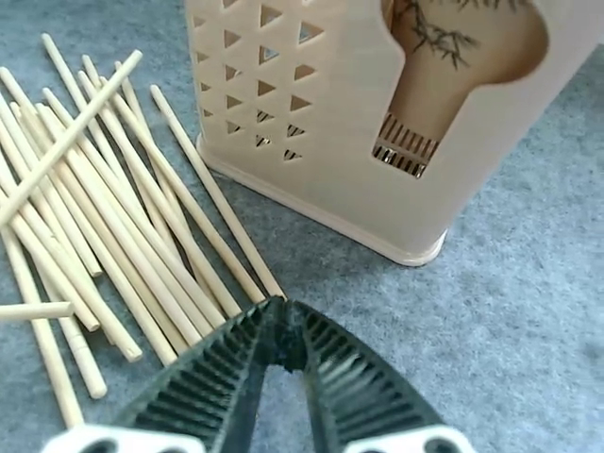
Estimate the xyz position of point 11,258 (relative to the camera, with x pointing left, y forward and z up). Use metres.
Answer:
(0.128, 0.180, -0.013)

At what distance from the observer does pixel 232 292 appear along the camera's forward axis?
0.193 metres

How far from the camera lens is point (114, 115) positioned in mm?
233

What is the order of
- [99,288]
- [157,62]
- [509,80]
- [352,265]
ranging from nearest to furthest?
[509,80] → [99,288] → [352,265] → [157,62]

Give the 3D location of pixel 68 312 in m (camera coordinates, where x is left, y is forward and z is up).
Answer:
(0.089, 0.156, -0.031)

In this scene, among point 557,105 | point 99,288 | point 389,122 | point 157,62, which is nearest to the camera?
point 389,122

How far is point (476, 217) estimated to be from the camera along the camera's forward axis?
0.242 metres

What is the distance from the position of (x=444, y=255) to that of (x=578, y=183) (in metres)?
0.120

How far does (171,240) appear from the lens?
19.9 centimetres

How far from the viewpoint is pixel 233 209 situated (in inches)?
8.59

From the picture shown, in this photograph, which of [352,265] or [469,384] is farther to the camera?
[352,265]

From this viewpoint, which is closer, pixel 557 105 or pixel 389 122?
pixel 389 122

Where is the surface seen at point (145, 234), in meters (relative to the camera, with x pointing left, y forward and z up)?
(0.077, 0.195, -0.003)

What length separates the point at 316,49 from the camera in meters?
0.150

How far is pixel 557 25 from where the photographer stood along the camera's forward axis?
0.366ft

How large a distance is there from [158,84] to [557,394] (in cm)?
26.9

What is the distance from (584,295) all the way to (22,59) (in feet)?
1.132

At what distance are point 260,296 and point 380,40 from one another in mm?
114

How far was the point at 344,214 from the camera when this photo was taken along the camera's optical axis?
0.695 feet

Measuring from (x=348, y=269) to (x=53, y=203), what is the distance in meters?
0.142

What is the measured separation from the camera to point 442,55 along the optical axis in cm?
13.5

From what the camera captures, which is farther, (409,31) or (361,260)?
(361,260)

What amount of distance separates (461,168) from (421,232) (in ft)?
0.146
